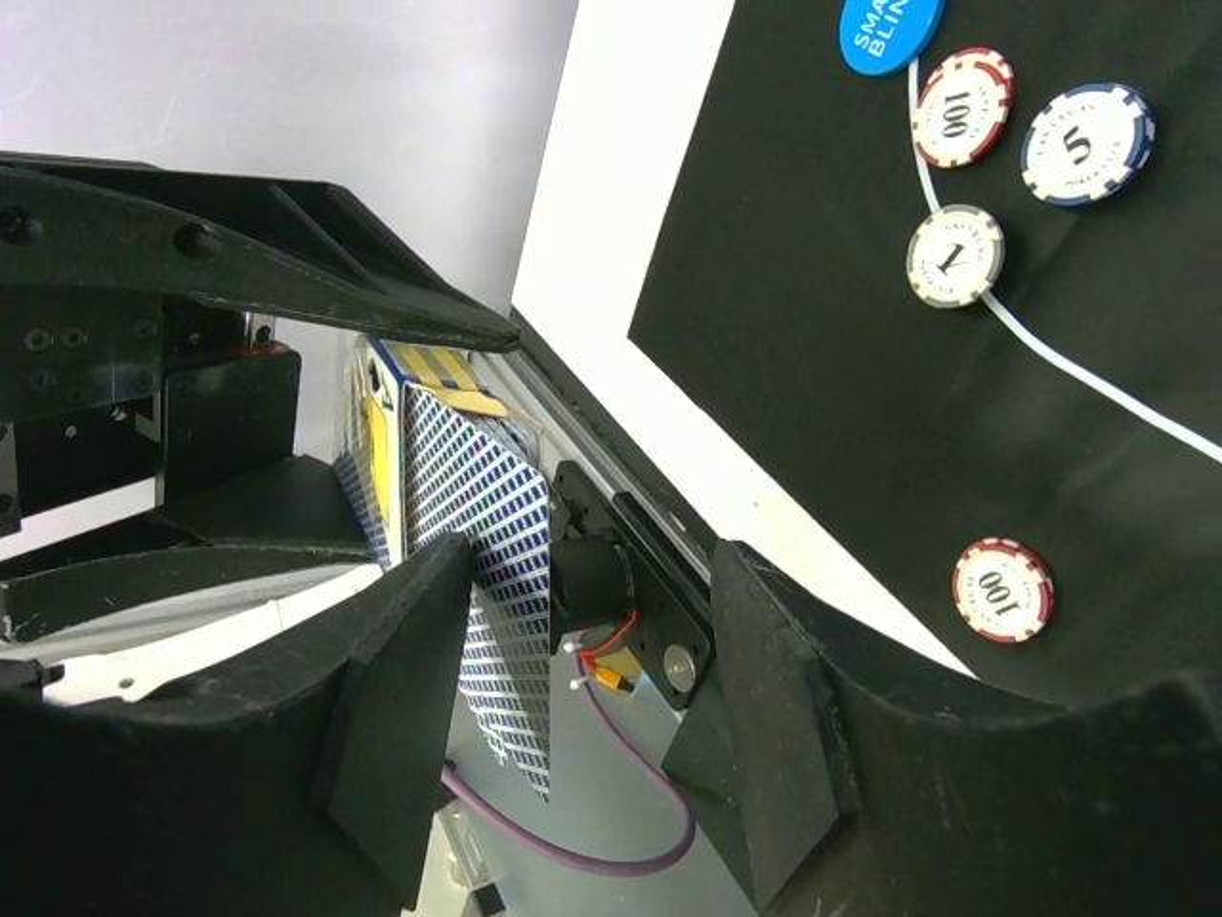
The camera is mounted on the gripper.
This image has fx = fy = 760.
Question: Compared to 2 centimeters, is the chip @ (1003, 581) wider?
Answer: Yep

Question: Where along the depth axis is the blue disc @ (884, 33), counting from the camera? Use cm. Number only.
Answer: 32.6

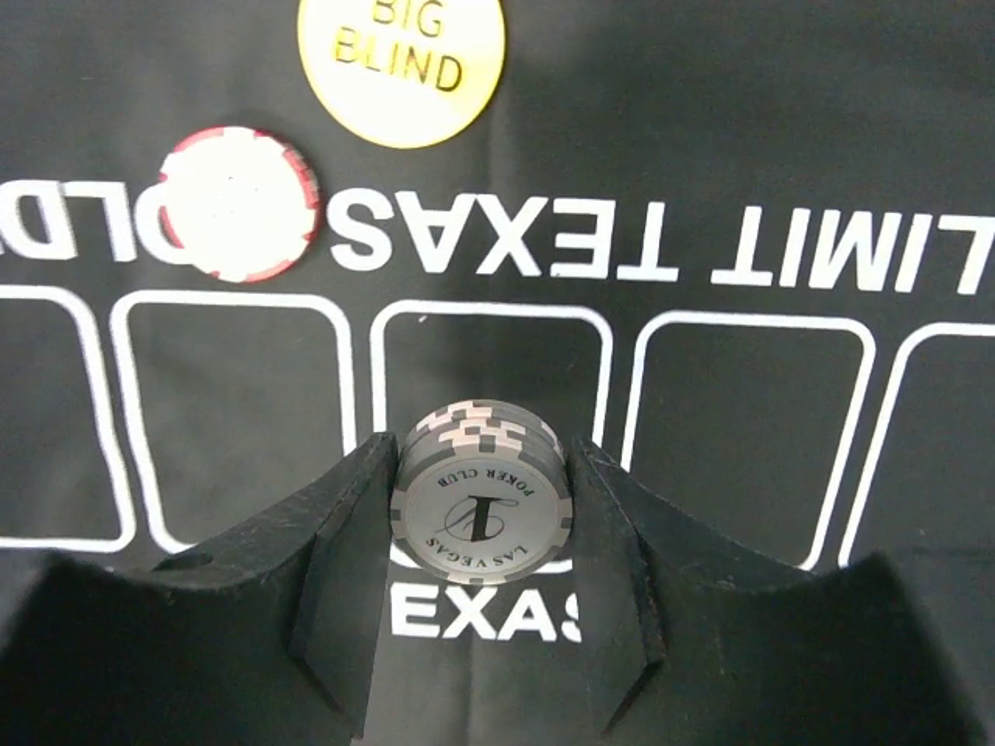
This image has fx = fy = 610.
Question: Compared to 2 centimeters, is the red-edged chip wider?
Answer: Yep

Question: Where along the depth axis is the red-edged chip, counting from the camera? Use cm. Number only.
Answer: 15.9

